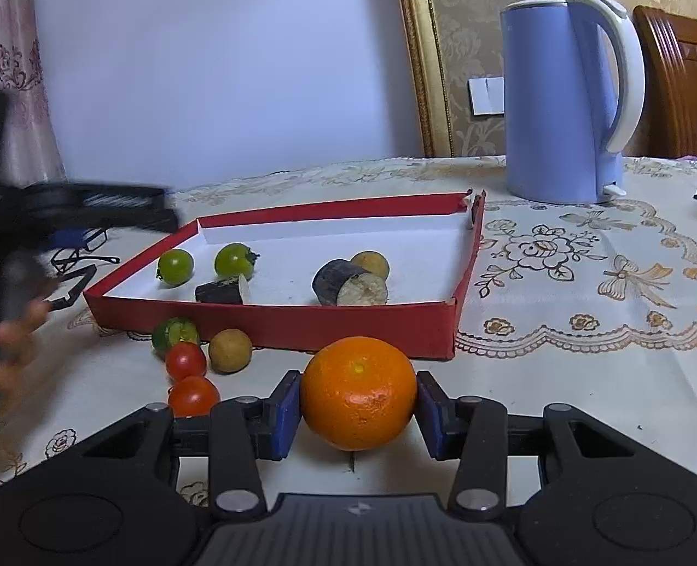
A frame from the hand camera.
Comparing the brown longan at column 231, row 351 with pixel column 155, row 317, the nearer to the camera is the brown longan at column 231, row 351.
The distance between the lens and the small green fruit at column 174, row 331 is twenty-four centimetres.
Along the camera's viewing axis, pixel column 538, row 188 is forty-one centimetres out.
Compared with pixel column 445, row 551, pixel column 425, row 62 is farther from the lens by seventy-eight centimetres.
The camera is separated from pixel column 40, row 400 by twenty-three centimetres.
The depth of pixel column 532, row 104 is thirty-seven centimetres.
